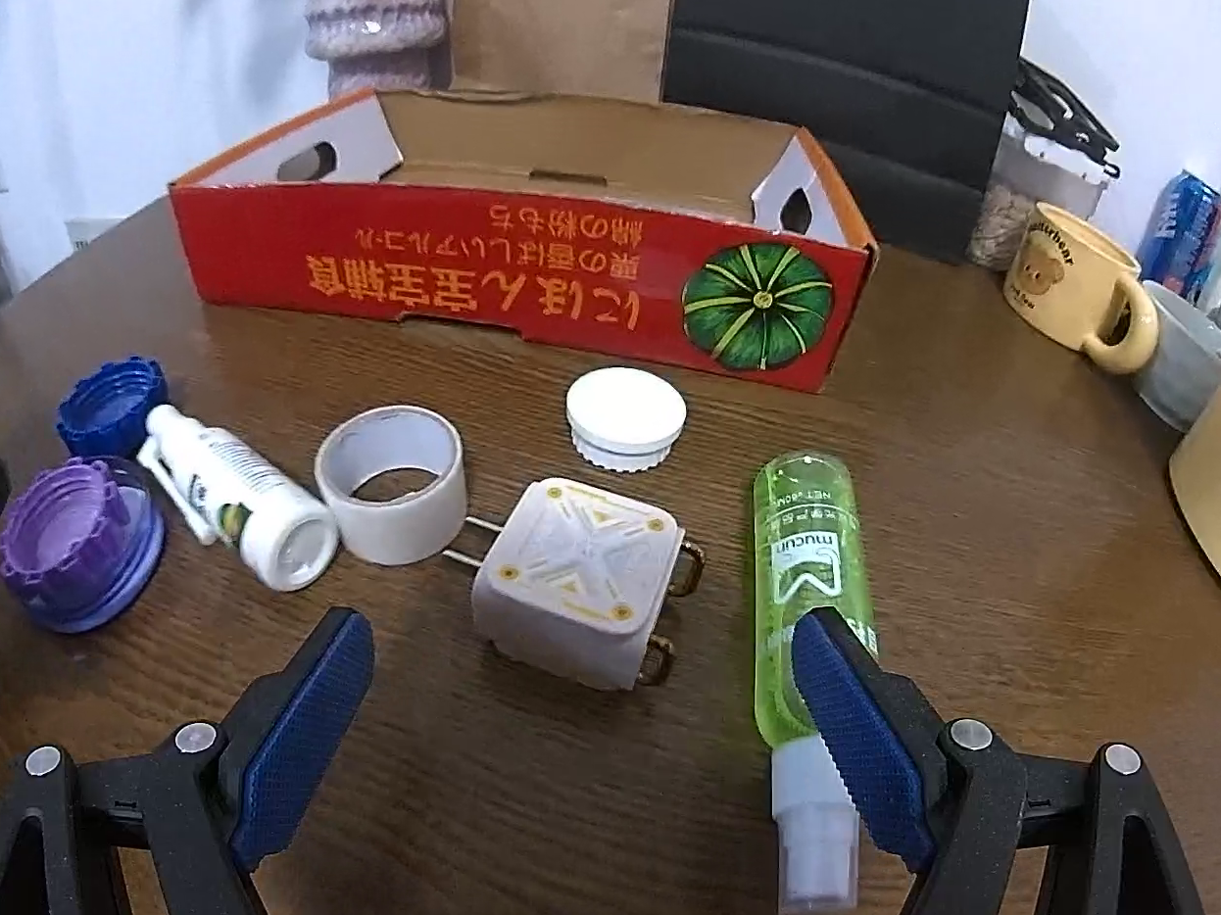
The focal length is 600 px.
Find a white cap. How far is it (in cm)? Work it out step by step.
Position in the image: (625, 418)
Edge pixels: (566, 419), (685, 419)
Apparent size = 685 − 566 = 119 px
Actual size ≈ 4.0 cm
Distance from the camera = focal length × actual size / apparent size = 600 × 4.0 / 119 = 20.2 cm
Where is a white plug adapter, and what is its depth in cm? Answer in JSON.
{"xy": [579, 595], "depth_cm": 13.1}
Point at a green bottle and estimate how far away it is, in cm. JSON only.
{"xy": [805, 565], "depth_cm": 14.2}
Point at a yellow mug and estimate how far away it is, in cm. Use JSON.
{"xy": [1074, 291], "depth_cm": 29.1}
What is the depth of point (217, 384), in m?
0.23
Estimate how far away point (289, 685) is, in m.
0.08
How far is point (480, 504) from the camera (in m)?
0.19
